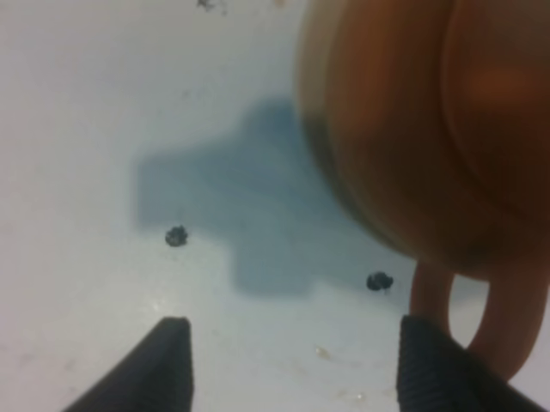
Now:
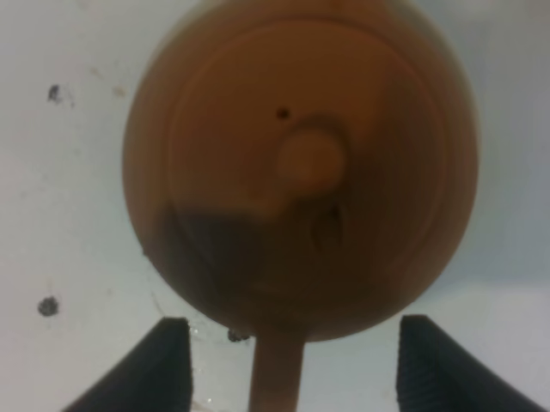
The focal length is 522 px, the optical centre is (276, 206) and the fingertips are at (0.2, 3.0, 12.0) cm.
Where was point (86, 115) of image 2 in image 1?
[239, 25]
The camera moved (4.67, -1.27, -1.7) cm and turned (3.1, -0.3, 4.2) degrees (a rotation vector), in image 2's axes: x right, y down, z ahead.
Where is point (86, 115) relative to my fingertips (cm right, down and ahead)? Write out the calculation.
In image 1: (239, 25)
Lens distortion: small
With the camera's turn undone = (239, 25) rotated by (-3.1, 0.3, -4.2) degrees = (230, 59)
Disparity in x = 230 - 86 = 144 px
Pixels from centre = 230 - 276 = -46 px
Depth = (focal length · move right - pixels from centre · move ahead) / disparity = (522 · 4.67 - (-46) · (-1.7)) / 144 = (2437.74 - 78.2) / 144 = 2359.54 / 144 = 16.4 cm
Right of the camera = (x - centre x) · depth / focal length = (86 - 276) · 16.4 / 522 = -6.0 cm
Down from the camera = (y - centre y) · depth / focal length = (115 - 206) · 16.4 / 522 = -2.9 cm
Offset = (right, down, depth) - fingertips = (-6.0, -2.9, 16.4) - (0.2, 3.0, 12.0) = (-6.2, -5.9, 4.4) cm
Is that point where the fingertips would close? no
